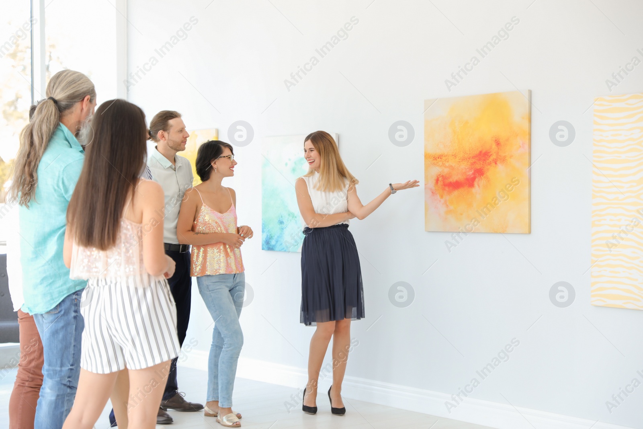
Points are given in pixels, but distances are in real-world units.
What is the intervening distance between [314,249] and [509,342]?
4.34 feet

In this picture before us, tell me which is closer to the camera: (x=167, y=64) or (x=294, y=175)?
(x=294, y=175)

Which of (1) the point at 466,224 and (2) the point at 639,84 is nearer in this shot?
(2) the point at 639,84

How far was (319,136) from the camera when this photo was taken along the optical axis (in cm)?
354

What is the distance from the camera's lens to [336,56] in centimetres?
402

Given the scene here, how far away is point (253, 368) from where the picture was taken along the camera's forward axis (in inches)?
176

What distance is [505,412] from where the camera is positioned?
10.8 feet

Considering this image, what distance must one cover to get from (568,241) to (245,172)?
8.44 feet

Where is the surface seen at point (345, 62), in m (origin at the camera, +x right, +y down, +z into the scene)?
(0.18, -1.11, 3.98)

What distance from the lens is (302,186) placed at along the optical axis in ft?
11.6

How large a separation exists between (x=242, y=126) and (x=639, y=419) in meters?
3.42

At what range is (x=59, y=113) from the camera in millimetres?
2201

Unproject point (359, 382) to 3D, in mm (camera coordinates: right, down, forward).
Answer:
(273, 1204, 3904)

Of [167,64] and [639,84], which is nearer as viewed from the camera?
[639,84]

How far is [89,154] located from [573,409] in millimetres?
2858

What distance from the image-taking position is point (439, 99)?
353 centimetres

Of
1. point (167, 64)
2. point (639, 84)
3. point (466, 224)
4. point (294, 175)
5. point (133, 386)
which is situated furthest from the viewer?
point (167, 64)

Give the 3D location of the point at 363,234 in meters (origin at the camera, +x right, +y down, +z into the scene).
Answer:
(0.31, 0.14, 3.92)

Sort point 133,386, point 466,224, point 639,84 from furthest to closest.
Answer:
1. point 466,224
2. point 639,84
3. point 133,386

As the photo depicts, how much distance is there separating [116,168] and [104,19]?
4.17 meters

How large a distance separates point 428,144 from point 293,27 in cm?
153

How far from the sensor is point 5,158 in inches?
198

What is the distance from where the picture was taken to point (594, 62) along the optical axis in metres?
3.02
